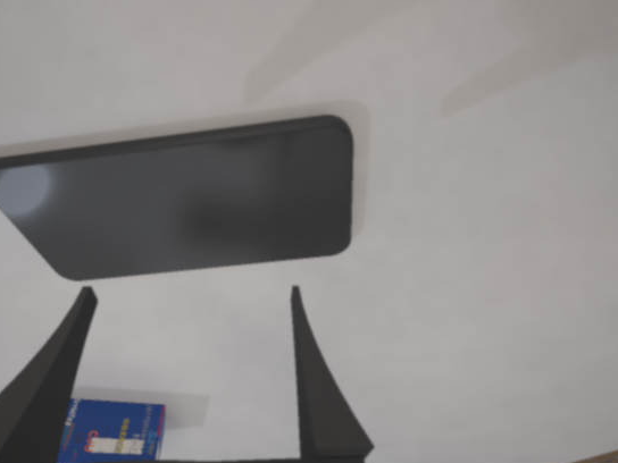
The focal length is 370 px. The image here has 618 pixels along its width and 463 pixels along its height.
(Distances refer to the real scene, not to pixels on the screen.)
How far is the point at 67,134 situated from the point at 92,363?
0.206 m

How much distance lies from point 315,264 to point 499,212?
0.315 ft

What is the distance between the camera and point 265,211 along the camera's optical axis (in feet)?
0.544

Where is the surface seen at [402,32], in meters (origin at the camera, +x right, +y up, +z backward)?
(0.030, 0.066, -0.128)

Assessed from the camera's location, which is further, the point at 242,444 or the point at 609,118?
the point at 242,444

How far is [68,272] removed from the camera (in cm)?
18.3

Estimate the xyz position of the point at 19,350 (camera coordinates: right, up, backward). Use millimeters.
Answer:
(-213, -88, -247)

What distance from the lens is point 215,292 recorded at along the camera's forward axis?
218mm

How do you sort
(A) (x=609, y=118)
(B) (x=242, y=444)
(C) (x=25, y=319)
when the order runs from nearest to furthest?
(A) (x=609, y=118) < (C) (x=25, y=319) < (B) (x=242, y=444)

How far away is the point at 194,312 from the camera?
0.231 metres

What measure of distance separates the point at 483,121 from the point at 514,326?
177mm

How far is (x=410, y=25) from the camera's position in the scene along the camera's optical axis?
12.7 cm

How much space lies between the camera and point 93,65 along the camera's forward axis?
123 mm

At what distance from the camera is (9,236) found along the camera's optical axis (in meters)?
0.173

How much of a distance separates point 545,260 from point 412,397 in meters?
0.198

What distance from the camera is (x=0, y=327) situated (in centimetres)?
22.6
